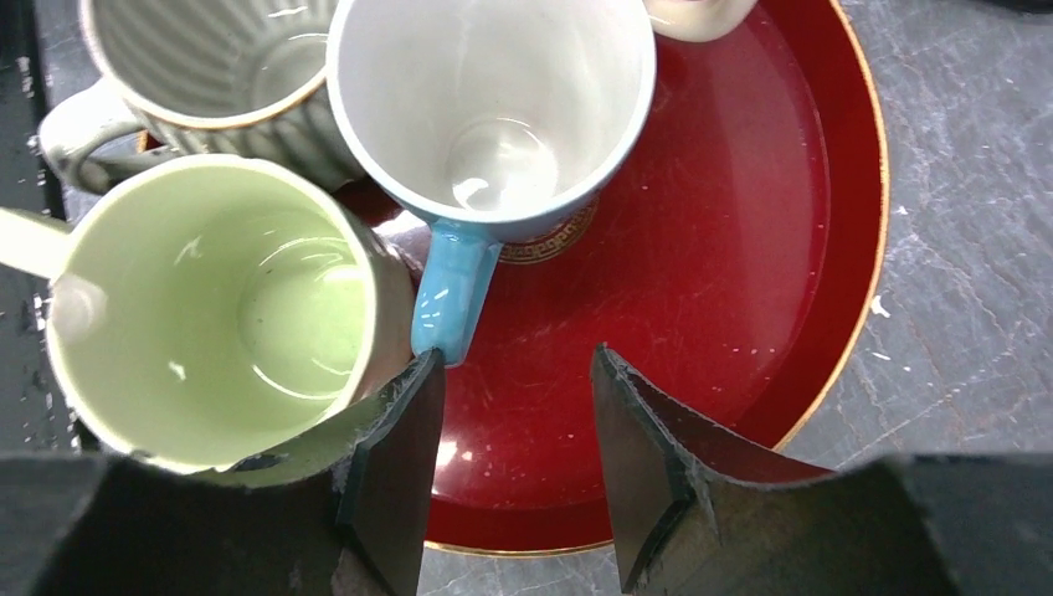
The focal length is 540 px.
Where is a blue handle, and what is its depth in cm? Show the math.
Location: (462, 255)
Edge pixels: (421, 285), (481, 305)
Apparent span = √((481 - 421)² + (305 - 285)²) = 63 px
Physical span ≈ 1.8 cm
Distance = focal length × physical span / apparent span = 540 × 1.8 / 63 = 15.4 cm
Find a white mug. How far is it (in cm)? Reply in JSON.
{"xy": [492, 92], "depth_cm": 19.1}
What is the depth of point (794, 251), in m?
0.24
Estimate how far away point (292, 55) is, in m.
0.23
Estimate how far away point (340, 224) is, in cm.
14.4
